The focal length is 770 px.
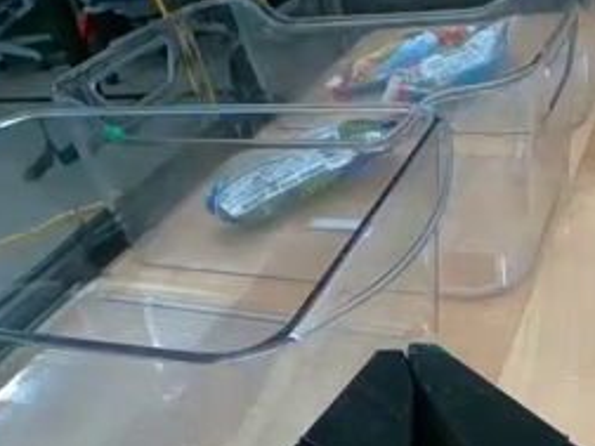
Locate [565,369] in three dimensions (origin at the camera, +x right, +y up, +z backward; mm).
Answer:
(109, -59, -304)

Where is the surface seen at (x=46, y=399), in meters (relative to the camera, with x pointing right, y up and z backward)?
(-0.119, -0.084, -0.362)

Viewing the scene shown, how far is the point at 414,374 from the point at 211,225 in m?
0.378

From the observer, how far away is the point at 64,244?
431 mm

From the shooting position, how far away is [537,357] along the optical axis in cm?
31.3

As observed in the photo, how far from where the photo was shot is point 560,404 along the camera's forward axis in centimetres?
28.8

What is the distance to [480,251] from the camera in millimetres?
364

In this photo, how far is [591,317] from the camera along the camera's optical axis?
327 millimetres

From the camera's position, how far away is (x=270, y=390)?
1.088 ft

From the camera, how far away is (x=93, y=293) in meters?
0.433

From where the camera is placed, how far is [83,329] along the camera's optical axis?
1.330 ft

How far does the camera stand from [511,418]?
0.079 m

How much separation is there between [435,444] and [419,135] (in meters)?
0.224

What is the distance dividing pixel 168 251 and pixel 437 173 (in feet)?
0.708

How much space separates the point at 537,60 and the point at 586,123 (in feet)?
0.658

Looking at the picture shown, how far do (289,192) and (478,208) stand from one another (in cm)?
13.7

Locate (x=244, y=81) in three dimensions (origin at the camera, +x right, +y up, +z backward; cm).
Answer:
(-3.8, 10.2, -55.8)
